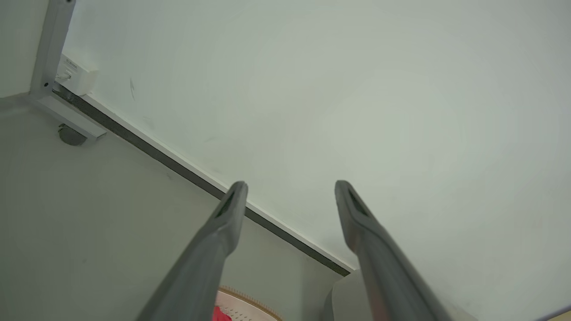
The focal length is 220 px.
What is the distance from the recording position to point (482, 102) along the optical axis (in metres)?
0.601

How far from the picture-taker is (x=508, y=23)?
501 millimetres

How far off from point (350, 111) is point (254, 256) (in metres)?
0.565

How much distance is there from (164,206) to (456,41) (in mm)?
914

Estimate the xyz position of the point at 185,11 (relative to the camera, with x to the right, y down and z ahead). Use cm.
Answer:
(-25.3, -40.0, 53.1)

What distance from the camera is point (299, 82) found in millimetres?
603

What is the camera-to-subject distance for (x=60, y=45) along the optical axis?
1.542ft

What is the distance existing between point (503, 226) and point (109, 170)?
1.387 m

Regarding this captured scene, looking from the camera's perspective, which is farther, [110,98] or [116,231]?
[110,98]

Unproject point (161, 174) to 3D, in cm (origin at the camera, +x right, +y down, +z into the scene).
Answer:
(-41.1, 1.5, 71.3)

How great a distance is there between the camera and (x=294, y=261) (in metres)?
0.854

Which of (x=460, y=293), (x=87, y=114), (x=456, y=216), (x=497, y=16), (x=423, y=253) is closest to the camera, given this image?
(x=497, y=16)

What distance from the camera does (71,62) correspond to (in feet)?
1.808

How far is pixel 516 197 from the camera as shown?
74.8 cm

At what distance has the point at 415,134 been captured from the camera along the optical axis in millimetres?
662

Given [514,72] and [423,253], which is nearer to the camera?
[514,72]

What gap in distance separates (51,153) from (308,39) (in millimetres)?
716

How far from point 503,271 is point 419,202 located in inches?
25.49

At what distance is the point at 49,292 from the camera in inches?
14.33

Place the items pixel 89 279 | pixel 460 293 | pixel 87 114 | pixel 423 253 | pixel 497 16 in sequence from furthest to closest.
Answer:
pixel 460 293, pixel 423 253, pixel 87 114, pixel 497 16, pixel 89 279

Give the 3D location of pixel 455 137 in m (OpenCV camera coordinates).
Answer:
(0.525, -0.101, 0.658)

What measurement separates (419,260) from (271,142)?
2.698ft
